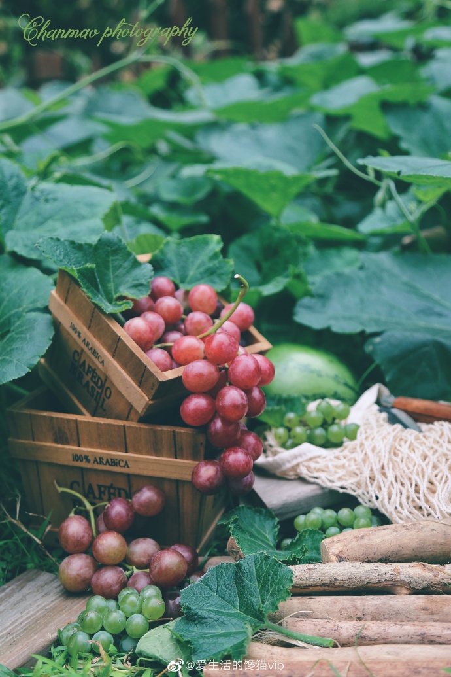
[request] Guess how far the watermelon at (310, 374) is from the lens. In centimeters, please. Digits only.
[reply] 80.8
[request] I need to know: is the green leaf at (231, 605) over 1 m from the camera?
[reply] no
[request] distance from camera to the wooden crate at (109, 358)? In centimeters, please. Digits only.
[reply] 66.1
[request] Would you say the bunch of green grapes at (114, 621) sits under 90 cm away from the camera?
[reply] yes
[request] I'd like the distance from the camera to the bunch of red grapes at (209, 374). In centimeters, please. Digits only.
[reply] 63.0
